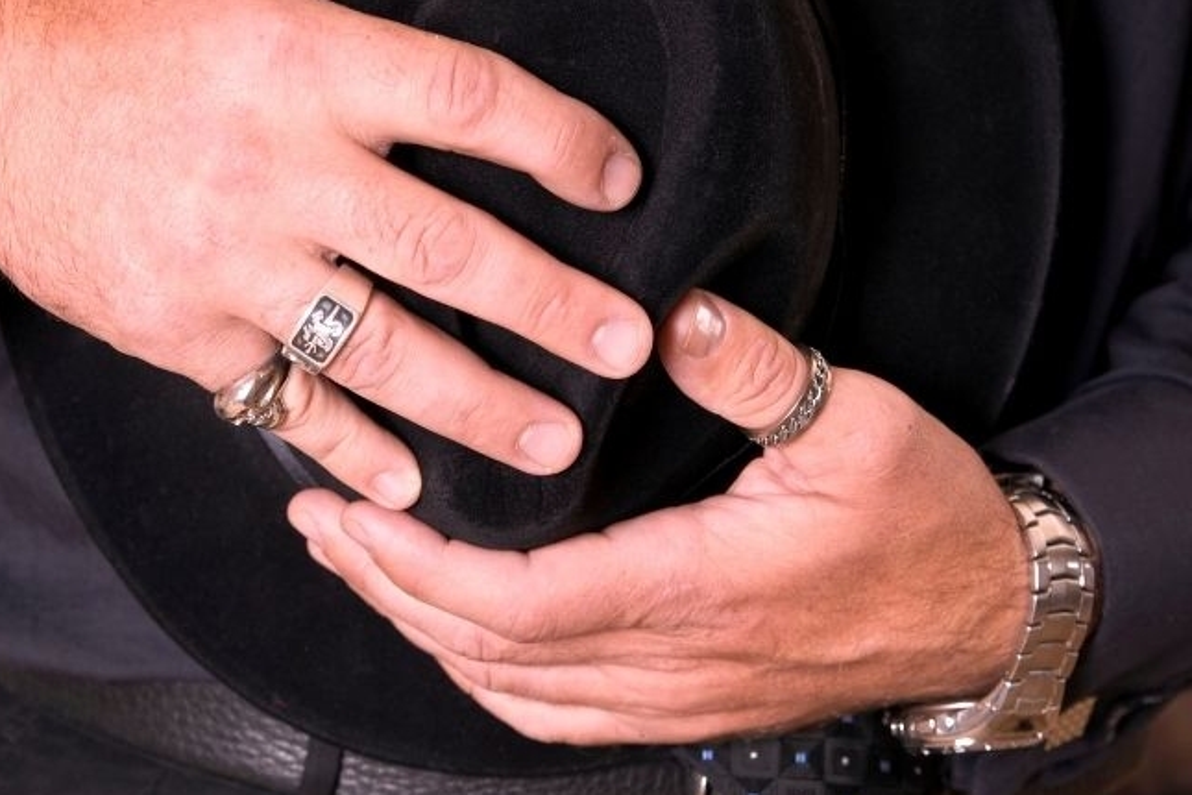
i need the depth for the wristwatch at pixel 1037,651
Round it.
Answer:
I'd say 63 cm.
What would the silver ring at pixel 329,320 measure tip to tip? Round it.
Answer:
I'd put the silver ring at pixel 329,320 at 2 cm.
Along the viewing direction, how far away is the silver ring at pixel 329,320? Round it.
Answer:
I'd say 54 cm.
